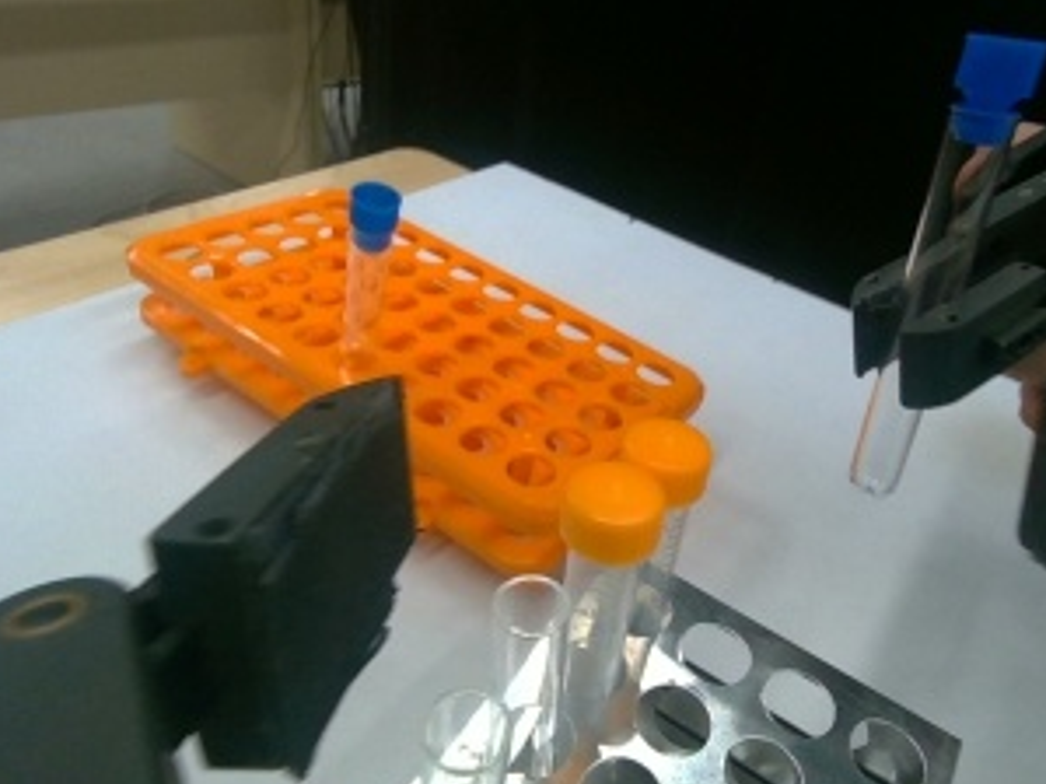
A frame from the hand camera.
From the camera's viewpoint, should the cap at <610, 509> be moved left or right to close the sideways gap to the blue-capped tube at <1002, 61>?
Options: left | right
right
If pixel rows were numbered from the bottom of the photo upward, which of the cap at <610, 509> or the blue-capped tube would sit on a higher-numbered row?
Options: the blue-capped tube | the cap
the blue-capped tube
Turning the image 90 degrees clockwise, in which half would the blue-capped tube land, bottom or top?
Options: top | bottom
bottom
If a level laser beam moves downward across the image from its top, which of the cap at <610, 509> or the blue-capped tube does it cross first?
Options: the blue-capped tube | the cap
the blue-capped tube
